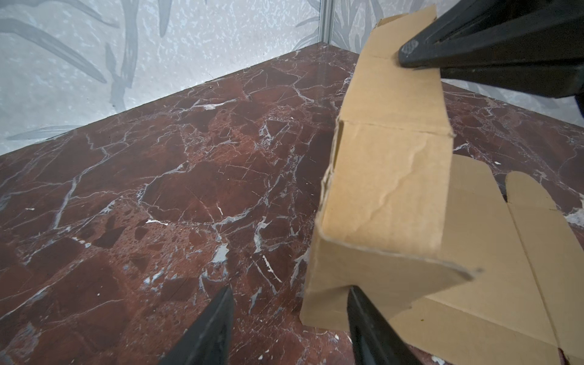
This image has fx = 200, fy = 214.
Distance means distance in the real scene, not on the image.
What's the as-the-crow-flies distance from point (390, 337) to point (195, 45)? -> I'd say 56.6 centimeters.
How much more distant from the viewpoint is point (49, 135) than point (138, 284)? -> Close to 15.4 centimeters.
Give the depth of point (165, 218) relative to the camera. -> 24.5 centimeters, roughly.
